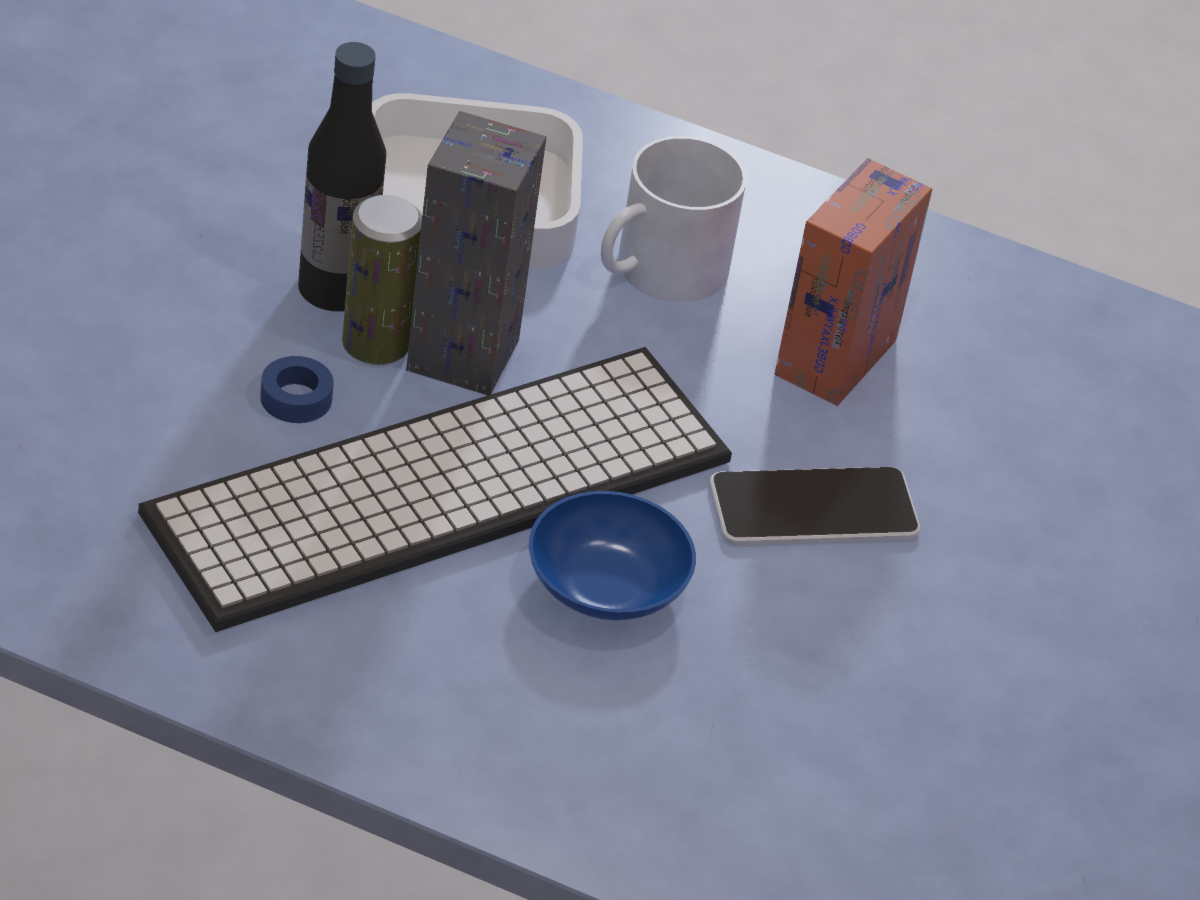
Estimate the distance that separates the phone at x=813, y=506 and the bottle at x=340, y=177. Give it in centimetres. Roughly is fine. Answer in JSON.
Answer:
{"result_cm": 44}
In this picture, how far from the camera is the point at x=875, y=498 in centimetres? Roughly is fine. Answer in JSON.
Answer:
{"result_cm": 259}
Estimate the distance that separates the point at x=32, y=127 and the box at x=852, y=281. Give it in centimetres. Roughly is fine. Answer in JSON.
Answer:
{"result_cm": 70}
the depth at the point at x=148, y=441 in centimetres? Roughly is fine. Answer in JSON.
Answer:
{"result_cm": 256}
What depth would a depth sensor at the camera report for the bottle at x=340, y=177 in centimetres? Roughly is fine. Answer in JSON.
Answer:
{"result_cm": 259}
